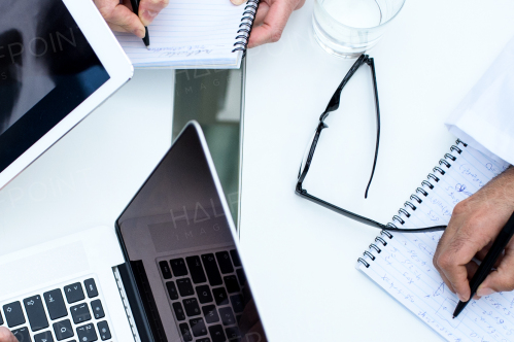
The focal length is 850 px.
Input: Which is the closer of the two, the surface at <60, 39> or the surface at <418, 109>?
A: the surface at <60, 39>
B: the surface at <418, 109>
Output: A: the surface at <60, 39>
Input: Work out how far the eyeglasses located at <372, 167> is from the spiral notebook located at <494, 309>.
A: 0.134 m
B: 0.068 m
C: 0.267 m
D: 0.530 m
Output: A: 0.134 m
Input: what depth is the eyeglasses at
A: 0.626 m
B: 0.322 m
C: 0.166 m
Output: A: 0.626 m
